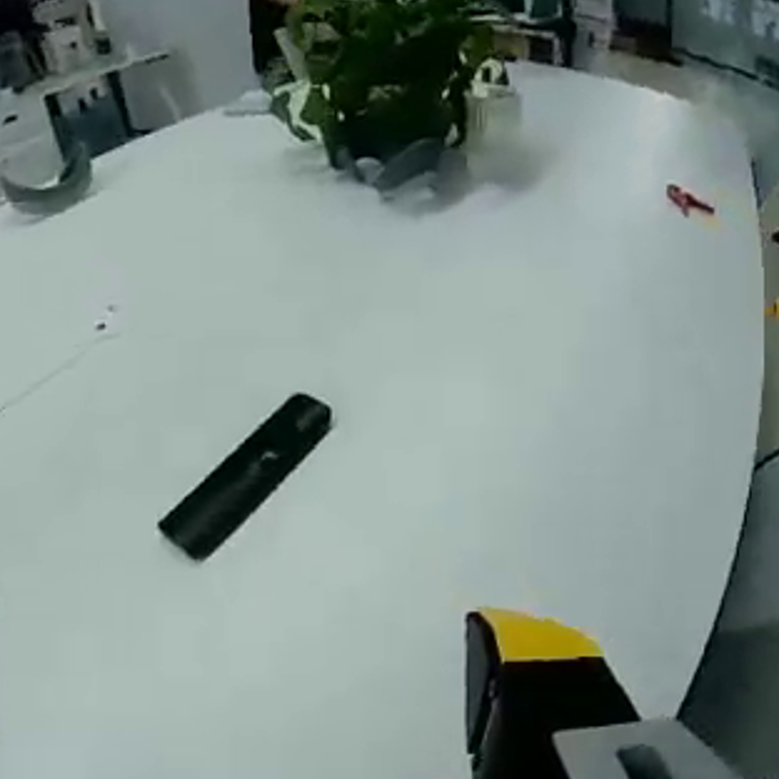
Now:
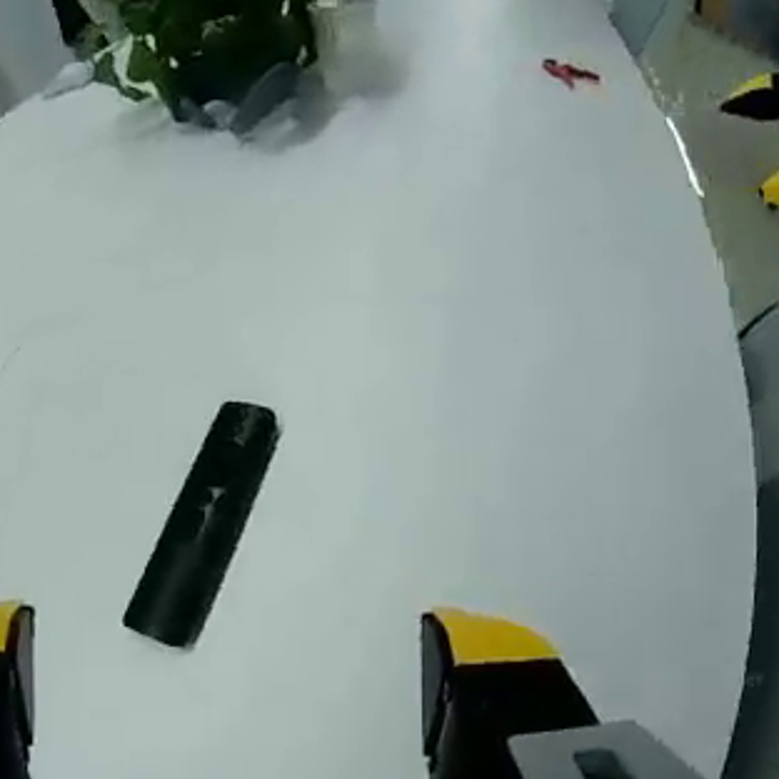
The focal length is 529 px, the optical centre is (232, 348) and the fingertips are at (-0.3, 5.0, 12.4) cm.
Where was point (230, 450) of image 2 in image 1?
[289, 429]
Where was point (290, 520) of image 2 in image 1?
[323, 494]
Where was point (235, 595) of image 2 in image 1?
[257, 533]
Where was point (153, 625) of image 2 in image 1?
[182, 535]
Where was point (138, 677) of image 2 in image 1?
[157, 578]
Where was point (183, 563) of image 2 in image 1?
[223, 498]
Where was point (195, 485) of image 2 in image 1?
[252, 446]
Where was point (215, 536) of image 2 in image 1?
[255, 487]
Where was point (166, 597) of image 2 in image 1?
[199, 519]
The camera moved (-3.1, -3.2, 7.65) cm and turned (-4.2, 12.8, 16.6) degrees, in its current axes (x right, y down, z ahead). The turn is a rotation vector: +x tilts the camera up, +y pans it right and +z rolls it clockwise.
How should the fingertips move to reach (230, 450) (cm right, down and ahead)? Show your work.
Same point in image 1: (289, 429)
Lens distortion: small
Corrected for the turn = (289, 429) rotated by (4.2, -12.8, -16.6) degrees = (187, 387)
Disparity in y = 387 - 450 = -63 px
Pixels from centre = 387 - 348 = 39 px
Depth = (focal length * move down - pixels from centre * move ahead) / disparity = (529 * (-3.2) - 39 * 7.65) / (-63) = (-1692.8 - 298.35) / (-63) = -1991.15 / (-63) = 31.6 cm
Right of the camera = (x - centre x) * depth / focal length = (230 - 232) * 31.6 / 529 = -0.1 cm
Down from the camera = (y - centre y) * depth / focal length = (450 - 348) * 31.6 / 529 = 6.1 cm
From the fingertips = (right, down, depth) - fingertips = (-0.1, 6.1, 31.6) - (-0.3, 5.0, 12.4) = (0.2, 1.1, 19.2) cm
Between the fingers? no
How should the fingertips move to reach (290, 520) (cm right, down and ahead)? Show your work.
Same point in image 1: (323, 494)
Lens distortion: small
Corrected for the turn = (323, 494) rotated by (4.2, -12.8, -16.6) degrees = (236, 437)
Disparity in y = 437 - 520 = -83 px
Pixels from centre = 437 - 348 = 89 px
Depth = (focal length * move down - pixels from centre * move ahead) / disparity = (529 * (-3.2) - 89 * 7.65) / (-83) = (-1692.8 - 680.85) / (-83) = -2373.65 / (-83) = 28.6 cm
Right of the camera ~ 3.3 cm
Down from the camera ~ 9.7 cm
From the fingertips = (right, down, depth) - fingertips = (3.3, 9.7, 28.6) - (-0.3, 5.0, 12.4) = (3.6, 4.7, 16.2) cm
Between the fingers? no
